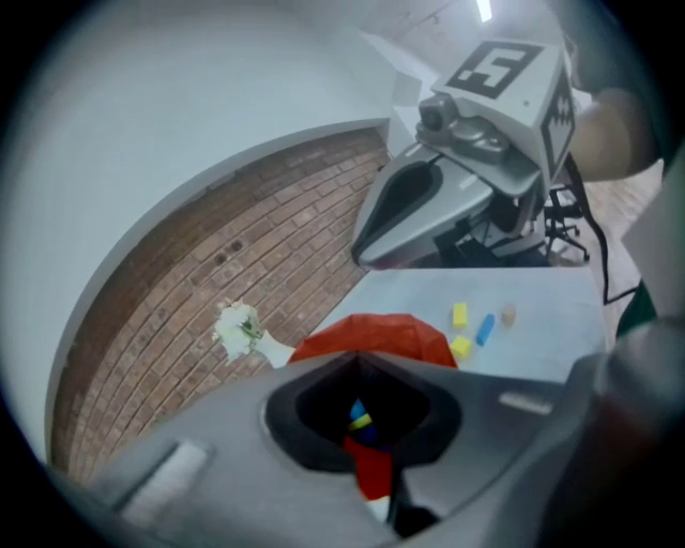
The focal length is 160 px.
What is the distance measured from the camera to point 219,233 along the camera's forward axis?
1.539 feet

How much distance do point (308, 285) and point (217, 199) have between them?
47.7 cm

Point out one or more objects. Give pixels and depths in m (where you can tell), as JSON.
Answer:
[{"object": "yellow block", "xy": [459, 314], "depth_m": 0.327}, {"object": "blue block", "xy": [485, 330], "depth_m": 0.247}, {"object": "tan block", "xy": [507, 314]}]

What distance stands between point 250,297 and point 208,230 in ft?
0.920

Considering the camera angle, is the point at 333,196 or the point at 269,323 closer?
the point at 269,323

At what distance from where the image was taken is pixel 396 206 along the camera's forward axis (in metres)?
0.126

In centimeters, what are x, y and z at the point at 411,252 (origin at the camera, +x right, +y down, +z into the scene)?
(4.2, -1.4, 10.5)

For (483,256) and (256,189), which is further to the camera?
(483,256)

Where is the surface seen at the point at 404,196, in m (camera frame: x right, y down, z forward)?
(0.046, -0.065, 0.127)

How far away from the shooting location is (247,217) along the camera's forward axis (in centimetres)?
51.9

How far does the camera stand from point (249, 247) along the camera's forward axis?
528mm

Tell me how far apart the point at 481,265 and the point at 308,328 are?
93.8 centimetres

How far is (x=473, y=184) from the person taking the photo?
0.067m

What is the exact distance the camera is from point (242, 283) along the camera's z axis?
0.514m

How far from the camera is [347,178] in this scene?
0.751 meters

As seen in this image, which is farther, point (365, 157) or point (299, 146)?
point (365, 157)

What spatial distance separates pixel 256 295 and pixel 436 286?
611 mm

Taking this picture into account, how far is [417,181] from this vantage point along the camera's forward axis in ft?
0.375
